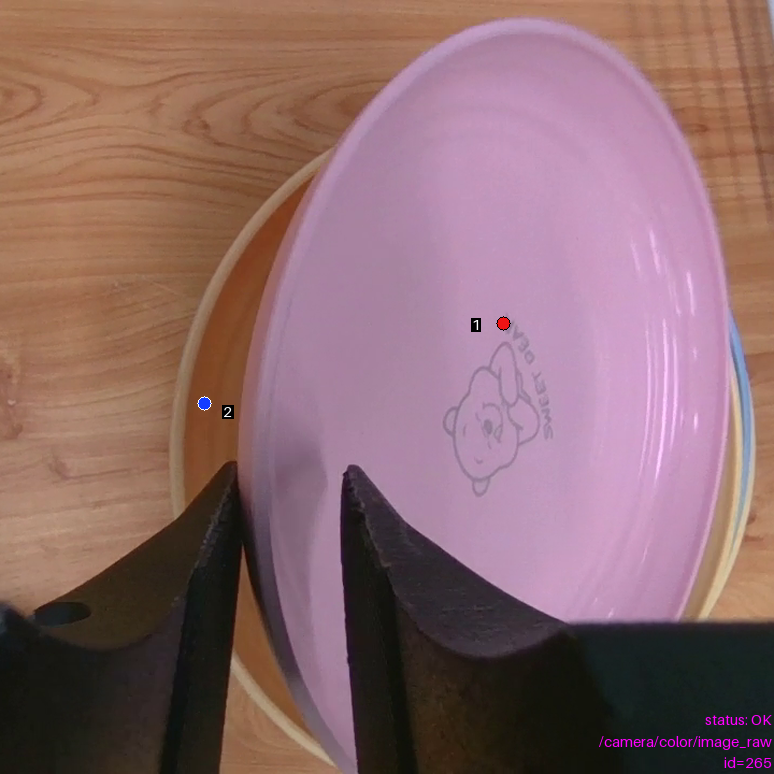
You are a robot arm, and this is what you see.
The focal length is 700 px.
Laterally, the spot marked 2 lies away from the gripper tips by 0.027m left.
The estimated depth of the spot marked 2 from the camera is 0.211m.
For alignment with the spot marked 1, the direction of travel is right.
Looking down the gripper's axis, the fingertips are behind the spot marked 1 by 0.051m.
